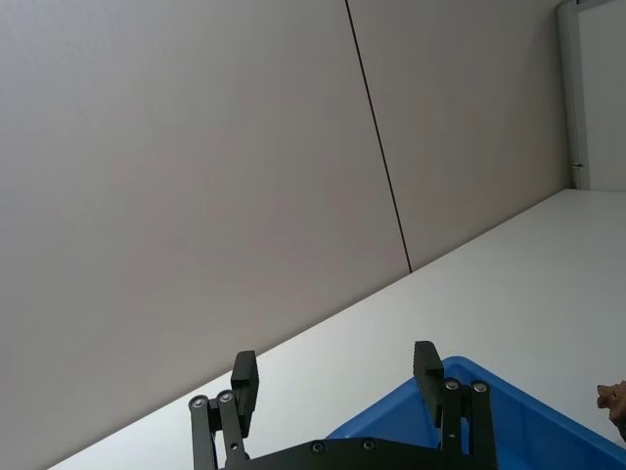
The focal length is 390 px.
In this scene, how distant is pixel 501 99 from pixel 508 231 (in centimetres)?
23.4

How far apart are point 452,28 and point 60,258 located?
0.636 meters

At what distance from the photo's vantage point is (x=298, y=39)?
0.511 m

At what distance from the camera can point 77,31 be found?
403 millimetres

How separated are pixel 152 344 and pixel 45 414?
0.129 m

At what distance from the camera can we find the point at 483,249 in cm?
65.8

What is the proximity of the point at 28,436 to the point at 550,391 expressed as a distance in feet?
1.799

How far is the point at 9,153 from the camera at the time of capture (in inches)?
15.28

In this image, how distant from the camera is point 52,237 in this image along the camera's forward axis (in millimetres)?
410

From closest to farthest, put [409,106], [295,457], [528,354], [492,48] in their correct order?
[295,457] < [528,354] < [409,106] < [492,48]

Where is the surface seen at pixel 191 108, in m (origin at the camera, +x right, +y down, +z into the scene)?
(-0.149, -0.146, 0.463)

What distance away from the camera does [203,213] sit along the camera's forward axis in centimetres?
48.2

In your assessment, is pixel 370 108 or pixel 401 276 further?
pixel 401 276

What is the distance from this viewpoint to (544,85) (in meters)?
0.709

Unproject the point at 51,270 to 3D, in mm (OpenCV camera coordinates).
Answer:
(-285, 45, 413)

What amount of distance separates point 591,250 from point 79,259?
687 mm

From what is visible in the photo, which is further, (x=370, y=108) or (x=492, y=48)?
(x=492, y=48)

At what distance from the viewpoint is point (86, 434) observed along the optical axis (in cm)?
45.0

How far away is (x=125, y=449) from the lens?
426 millimetres

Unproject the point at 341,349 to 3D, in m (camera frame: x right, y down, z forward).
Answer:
(0.036, 0.156, 0.503)

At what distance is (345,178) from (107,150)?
0.313m

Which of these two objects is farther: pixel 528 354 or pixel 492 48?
pixel 492 48

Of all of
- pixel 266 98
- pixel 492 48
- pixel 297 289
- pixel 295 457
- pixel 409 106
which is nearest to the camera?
pixel 295 457
